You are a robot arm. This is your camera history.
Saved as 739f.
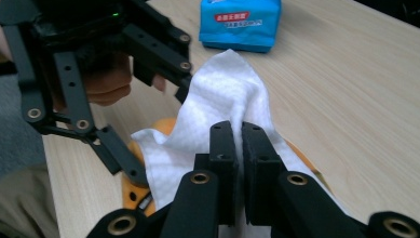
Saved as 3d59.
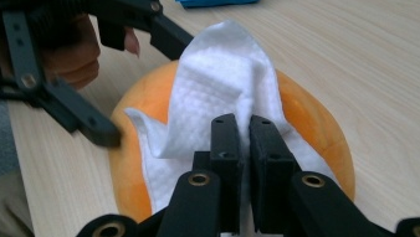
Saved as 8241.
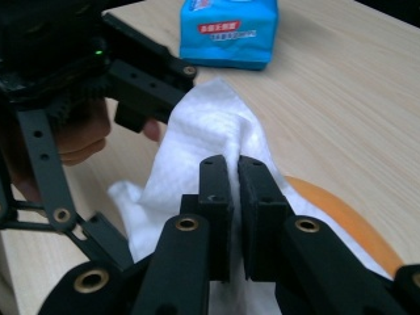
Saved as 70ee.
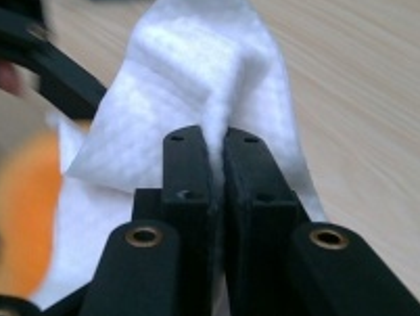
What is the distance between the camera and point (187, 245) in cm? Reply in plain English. Close to 7.6 cm.
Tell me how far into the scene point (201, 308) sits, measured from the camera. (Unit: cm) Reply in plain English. 7.8 cm.
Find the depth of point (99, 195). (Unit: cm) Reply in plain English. It's about 12.0 cm away.
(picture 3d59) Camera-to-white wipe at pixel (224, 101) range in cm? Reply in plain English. The camera is 12.3 cm from the white wipe at pixel (224, 101).
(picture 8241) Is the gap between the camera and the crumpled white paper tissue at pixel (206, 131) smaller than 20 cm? Yes
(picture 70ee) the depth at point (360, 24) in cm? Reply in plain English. I'd say 34.0 cm.
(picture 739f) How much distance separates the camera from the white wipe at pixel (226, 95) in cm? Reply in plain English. Close to 13.2 cm.
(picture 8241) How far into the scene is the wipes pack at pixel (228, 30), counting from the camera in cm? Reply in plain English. The camera is 32.3 cm from the wipes pack at pixel (228, 30).
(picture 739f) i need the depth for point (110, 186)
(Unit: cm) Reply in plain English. The camera is 21.5 cm from point (110, 186).
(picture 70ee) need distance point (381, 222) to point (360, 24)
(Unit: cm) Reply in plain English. They're about 16.6 cm apart.
